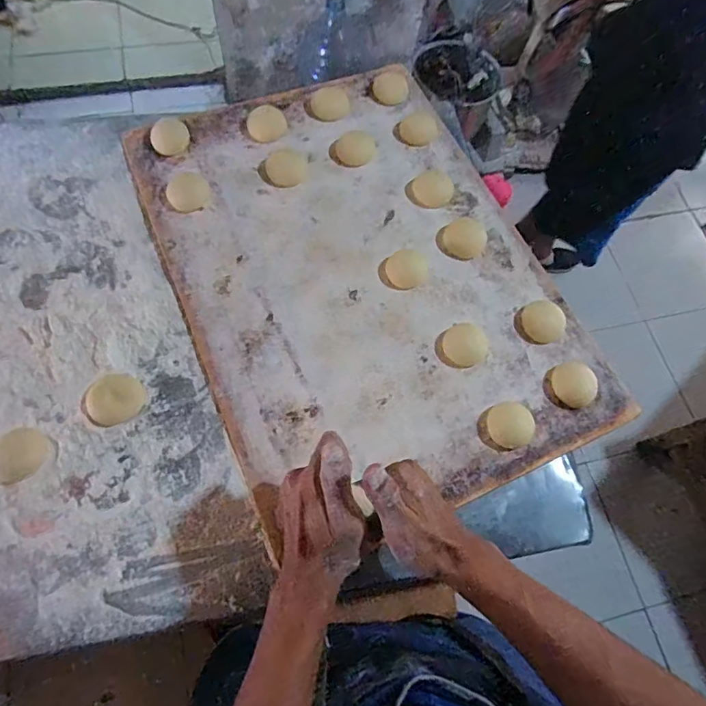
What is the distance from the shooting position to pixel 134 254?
0.595 m

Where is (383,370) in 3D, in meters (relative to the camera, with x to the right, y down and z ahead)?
(0.034, 0.020, 0.546)

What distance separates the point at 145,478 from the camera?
0.494m

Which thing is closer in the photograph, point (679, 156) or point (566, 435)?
point (566, 435)

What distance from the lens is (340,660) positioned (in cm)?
37.0

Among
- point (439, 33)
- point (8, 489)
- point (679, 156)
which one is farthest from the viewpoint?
point (439, 33)

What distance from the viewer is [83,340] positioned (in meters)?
0.536

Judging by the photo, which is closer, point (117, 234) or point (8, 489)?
point (8, 489)

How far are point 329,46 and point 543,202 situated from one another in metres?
0.935

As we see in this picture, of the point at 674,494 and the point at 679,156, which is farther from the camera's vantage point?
the point at 674,494

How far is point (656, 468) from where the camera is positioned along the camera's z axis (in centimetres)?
134.9

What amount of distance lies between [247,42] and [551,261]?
51.20 inches

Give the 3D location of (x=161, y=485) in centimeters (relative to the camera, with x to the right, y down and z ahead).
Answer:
(-19.2, 13.3, 49.2)

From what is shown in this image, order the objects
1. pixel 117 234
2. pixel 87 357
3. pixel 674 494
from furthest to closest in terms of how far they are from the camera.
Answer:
1. pixel 674 494
2. pixel 117 234
3. pixel 87 357

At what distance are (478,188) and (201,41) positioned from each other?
1.984 m

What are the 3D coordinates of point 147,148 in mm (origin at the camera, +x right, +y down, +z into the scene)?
(-271, -270, 641)

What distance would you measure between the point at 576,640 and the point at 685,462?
1.162 meters

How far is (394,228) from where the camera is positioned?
0.627 metres

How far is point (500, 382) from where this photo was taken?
21.61 inches

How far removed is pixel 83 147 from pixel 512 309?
1.958ft

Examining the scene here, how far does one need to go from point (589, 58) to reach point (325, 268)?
987 millimetres

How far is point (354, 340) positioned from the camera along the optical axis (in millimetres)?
558

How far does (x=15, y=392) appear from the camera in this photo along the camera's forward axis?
516 mm
